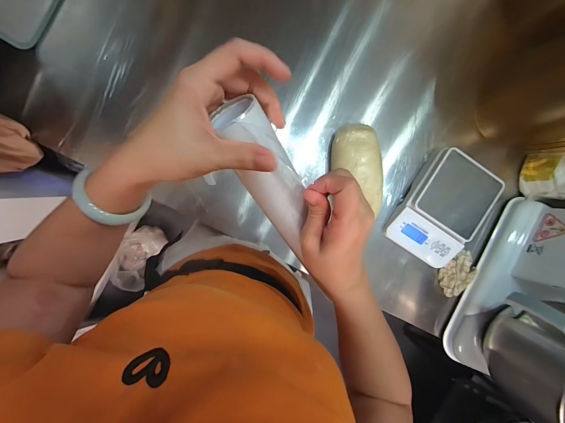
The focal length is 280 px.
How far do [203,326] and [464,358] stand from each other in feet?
2.113

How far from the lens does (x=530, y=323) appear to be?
507mm

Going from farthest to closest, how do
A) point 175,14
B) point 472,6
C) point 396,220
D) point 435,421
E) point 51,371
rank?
point 435,421 → point 175,14 → point 472,6 → point 396,220 → point 51,371

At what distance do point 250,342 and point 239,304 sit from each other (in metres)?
0.057

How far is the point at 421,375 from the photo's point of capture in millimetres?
1410

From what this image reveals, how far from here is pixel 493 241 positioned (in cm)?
64.9

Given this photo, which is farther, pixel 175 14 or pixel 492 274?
pixel 175 14

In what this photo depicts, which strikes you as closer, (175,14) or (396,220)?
(396,220)

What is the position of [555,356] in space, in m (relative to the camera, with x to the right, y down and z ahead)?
(0.455, 0.241, 0.467)

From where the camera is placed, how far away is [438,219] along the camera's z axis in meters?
0.592

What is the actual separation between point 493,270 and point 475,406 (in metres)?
0.980

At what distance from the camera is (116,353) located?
7.45 inches

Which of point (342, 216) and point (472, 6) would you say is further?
point (472, 6)

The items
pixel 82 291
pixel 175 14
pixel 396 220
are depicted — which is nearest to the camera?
pixel 82 291

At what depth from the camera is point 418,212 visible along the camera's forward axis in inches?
22.94

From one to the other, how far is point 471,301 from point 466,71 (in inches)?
22.07

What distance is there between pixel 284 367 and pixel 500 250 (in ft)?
2.077

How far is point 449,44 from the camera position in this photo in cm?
73.2

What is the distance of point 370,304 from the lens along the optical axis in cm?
30.4

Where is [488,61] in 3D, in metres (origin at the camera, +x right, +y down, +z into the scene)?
(0.479, -0.350, 0.653)

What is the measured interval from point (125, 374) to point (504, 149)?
0.843 metres

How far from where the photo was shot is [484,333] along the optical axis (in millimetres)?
601

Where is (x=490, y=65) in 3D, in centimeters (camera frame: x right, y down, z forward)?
(48.1, -33.7, 64.8)
